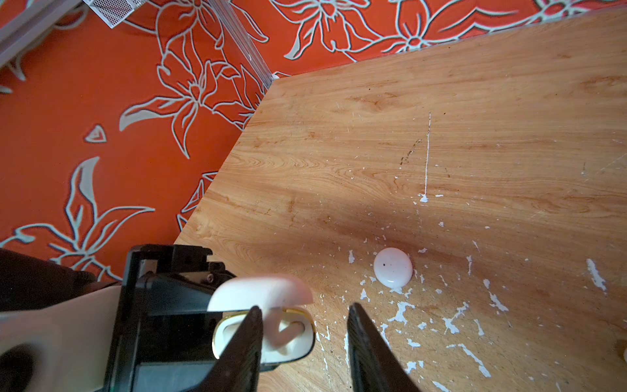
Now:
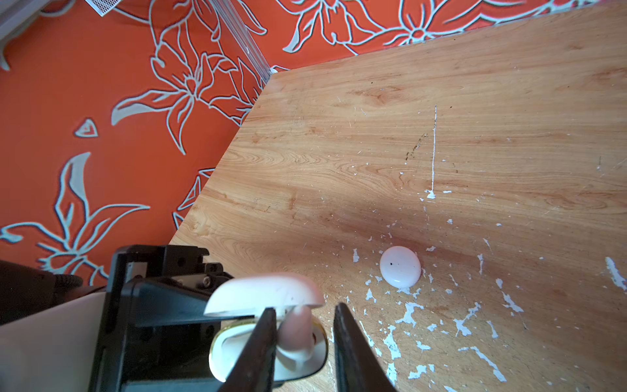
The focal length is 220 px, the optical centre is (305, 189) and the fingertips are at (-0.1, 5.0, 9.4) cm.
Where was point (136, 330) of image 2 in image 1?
[148, 318]
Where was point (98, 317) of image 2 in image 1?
[114, 306]
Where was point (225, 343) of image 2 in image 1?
[225, 330]
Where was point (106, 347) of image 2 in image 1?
[122, 333]
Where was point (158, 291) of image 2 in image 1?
[168, 285]
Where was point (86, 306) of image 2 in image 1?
[103, 296]
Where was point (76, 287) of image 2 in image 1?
[89, 283]
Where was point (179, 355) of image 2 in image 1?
[186, 342]
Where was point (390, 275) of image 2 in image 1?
[383, 276]
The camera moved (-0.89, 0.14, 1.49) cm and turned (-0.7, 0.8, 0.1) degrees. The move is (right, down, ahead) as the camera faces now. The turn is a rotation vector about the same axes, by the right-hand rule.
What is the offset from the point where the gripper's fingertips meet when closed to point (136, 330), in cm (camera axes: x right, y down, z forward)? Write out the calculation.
Same point in image 1: (148, 318)
Lens distortion: small
With the camera's turn undone = (148, 318) rotated by (0.7, -0.8, -0.1) degrees = (145, 316)
Parallax in y = 316 − 330 = -14 px
Pixels from centre = 316 − 189 = 127 px
Depth = (focal length × move down − pixels from centre × move ahead) / parallax = (220 × 0.14 − 127 × 1.49) / (-14) = (30.8 − 189.23) / (-14) = -158.43 / (-14) = 11.3 cm
Right of the camera ≈ -8.7 cm
Down from the camera ≈ 6.8 cm
Offset = (right, down, depth) − fingertips = (-8.7, 6.8, 11.3) − (-0.1, 5.0, 9.4) = (-8.6, 1.8, 1.9) cm
Would closing now pinch that exact spot? no
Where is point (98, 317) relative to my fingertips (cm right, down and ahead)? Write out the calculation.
Same point in image 1: (114, 306)
Lens distortion: small, but non-square pixels can throw off triangulation
Estimated depth ≈ 12.2 cm
Right of the camera ≈ -11.5 cm
Down from the camera ≈ 6.7 cm
Offset = (right, down, depth) − fingertips = (-11.5, 6.7, 12.2) − (-0.1, 5.0, 9.4) = (-11.4, 1.7, 2.8) cm
Would closing now pinch that exact spot? no
